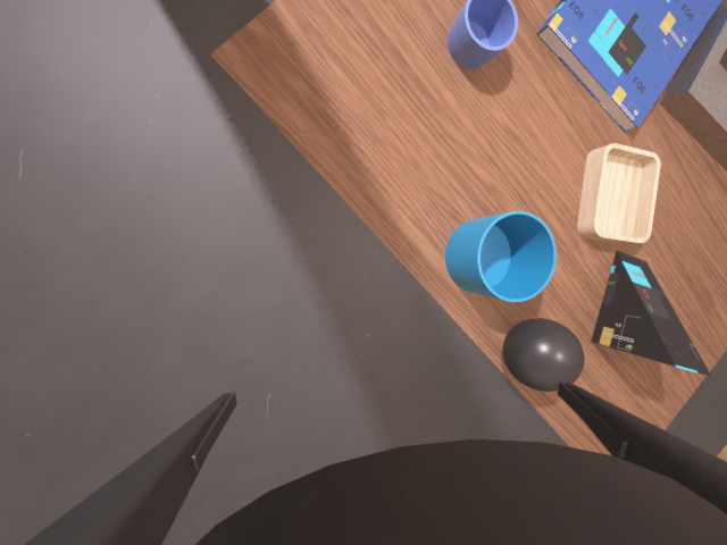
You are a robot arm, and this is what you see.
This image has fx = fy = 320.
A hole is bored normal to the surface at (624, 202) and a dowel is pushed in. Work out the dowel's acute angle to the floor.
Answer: 90°
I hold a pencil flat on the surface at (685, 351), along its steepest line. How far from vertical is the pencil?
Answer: 53°
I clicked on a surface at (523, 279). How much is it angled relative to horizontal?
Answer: 89°
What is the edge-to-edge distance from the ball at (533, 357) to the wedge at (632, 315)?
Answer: 0.062 meters
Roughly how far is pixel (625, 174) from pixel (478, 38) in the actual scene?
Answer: 0.213 meters
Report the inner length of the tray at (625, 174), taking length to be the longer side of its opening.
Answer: 0.085 meters
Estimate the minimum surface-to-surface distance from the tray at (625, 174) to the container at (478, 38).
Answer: 0.144 meters
